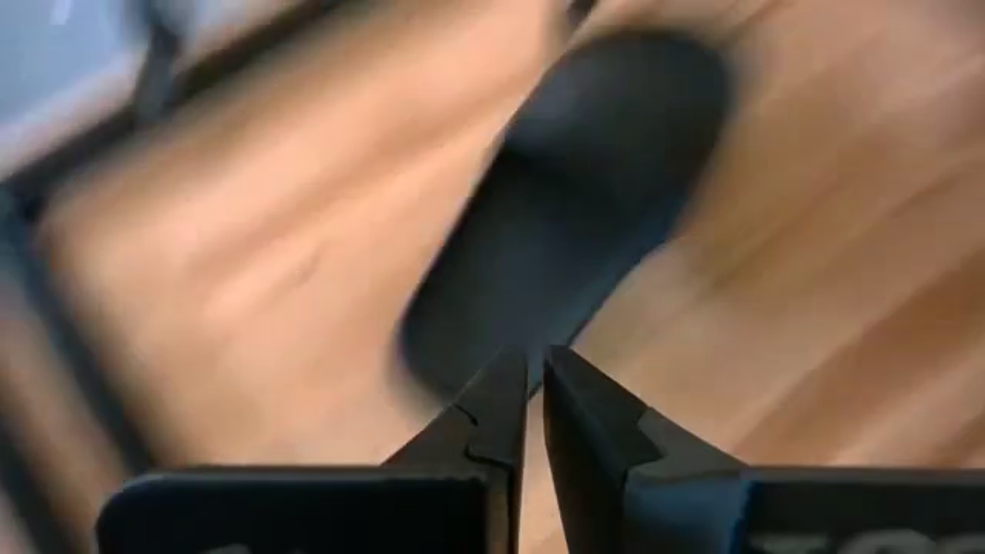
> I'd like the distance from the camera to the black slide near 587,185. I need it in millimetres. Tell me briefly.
Looking through the camera, the black slide near 587,185 is about 288 millimetres away.
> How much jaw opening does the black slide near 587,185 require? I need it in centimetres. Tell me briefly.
Width-wise, the black slide near 587,185 comes in at 10.1 centimetres.
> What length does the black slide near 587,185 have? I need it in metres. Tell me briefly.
In real life, the black slide near 587,185 is about 0.226 metres long.
